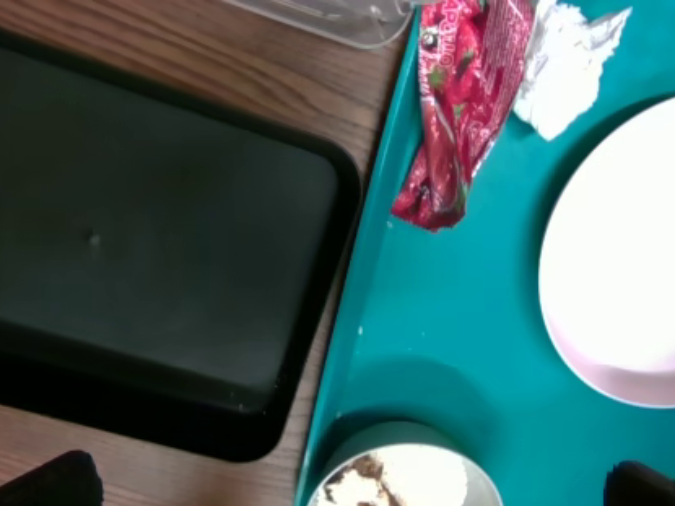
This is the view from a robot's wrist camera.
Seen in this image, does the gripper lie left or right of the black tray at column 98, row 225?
Right.
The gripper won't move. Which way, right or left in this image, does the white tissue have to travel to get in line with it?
Left.
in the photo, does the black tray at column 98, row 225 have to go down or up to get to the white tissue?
Up.
